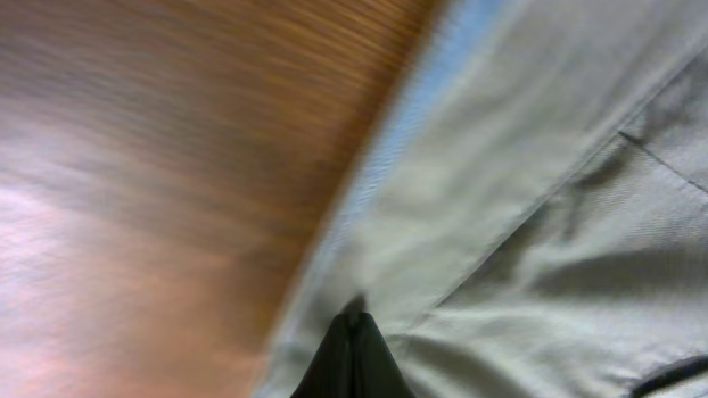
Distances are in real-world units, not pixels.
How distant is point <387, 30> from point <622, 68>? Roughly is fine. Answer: ~55 mm
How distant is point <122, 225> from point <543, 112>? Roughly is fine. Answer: ~110 mm
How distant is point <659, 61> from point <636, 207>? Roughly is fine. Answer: ~39 mm
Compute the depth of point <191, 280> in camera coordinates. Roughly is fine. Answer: ~104 mm
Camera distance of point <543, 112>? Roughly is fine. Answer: ~88 mm
